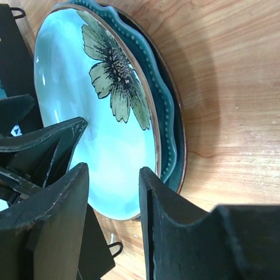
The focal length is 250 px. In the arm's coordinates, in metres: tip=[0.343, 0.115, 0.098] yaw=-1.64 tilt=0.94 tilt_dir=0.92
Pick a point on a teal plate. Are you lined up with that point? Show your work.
Teal plate: pixel (168, 117)
Where the gripper would land if lowered vertically: (156, 149)
Error right in the image: about 0.001 m
Error up in the image: about 0.022 m
Image right, in the arm's axes = (cos(yaw), sin(yaw)) = (cos(-1.64), sin(-1.64)) = (-0.069, -0.998)
Image up, in the arm's axes = (-sin(yaw), cos(yaw)) = (0.998, -0.069)
Move = error right * image right + error up * image up = 0.001 * (-0.069, -0.998) + 0.022 * (0.998, -0.069) = (0.022, -0.003) m
Goal = tip + move = (0.343, 0.115) + (0.022, -0.003) = (0.365, 0.112) m
Distance to move = sqrt(0.022^2 + (-0.003)^2) = 0.022 m
Lined up (within 0.02 m)? 0.022 >= 0.02, so no
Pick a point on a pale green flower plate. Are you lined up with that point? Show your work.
Pale green flower plate: pixel (70, 87)
Where the gripper would land if lowered vertically: (156, 149)
Error right in the image: about -0.126 m
Error up in the image: about 0.021 m
Image right, in the arm's axes = (cos(yaw), sin(yaw)) = (cos(-1.64), sin(-1.64)) = (-0.069, -0.998)
Image up, in the arm's axes = (-sin(yaw), cos(yaw)) = (0.998, -0.069)
Move = error right * image right + error up * image up = -0.126 * (-0.069, -0.998) + 0.021 * (0.998, -0.069) = (0.030, 0.124) m
Goal = tip + move = (0.343, 0.115) + (0.030, 0.124) = (0.373, 0.239) m
Distance to move = sqrt(0.030^2 + 0.124^2) = 0.128 m
Lined up (within 0.02 m)? 0.128 >= 0.02, so no
